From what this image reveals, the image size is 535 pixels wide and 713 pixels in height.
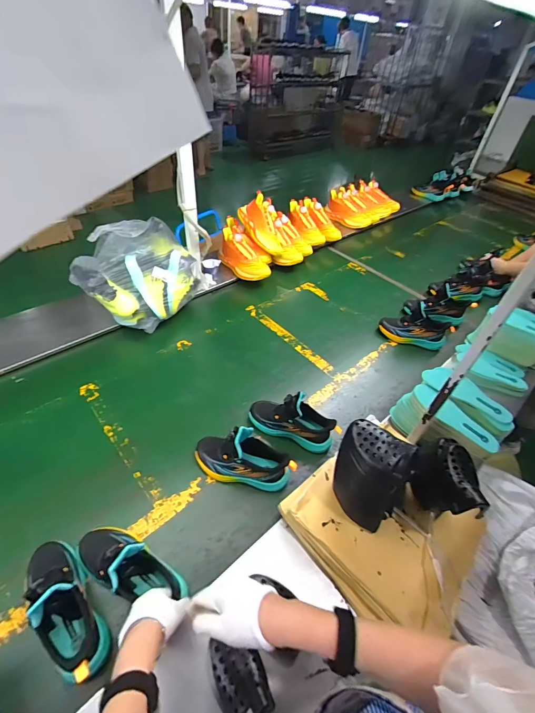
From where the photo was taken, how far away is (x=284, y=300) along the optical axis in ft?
4.158

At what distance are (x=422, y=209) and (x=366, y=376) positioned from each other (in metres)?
1.425

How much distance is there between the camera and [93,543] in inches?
23.69

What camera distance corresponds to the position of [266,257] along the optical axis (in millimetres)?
1323

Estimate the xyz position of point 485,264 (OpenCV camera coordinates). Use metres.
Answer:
(0.905, -0.383, 1.382)

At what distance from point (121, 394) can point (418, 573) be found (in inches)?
30.88

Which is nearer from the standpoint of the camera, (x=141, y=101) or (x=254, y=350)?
(x=141, y=101)

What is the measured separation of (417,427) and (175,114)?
30.29 inches

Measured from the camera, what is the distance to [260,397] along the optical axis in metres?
0.910

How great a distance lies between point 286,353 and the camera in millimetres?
1052

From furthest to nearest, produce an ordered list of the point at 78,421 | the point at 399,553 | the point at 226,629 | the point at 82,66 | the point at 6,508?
the point at 78,421, the point at 6,508, the point at 399,553, the point at 226,629, the point at 82,66

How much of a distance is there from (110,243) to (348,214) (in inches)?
43.75

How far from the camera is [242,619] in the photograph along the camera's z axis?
0.397m

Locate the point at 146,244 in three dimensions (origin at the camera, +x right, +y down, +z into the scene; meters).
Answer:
(-0.381, -0.354, 1.050)

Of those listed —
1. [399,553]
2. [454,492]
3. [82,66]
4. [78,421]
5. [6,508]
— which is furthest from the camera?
[78,421]

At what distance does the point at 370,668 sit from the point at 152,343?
2.992 feet

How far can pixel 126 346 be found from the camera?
3.347ft

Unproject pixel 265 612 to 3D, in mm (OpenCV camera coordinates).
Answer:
(-3, 305, 398)

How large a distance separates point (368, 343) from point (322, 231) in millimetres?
612

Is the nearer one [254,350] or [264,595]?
[264,595]

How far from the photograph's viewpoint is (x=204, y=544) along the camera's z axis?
67.1 cm

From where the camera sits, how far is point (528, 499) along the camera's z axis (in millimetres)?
854

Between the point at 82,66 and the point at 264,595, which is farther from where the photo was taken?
the point at 264,595
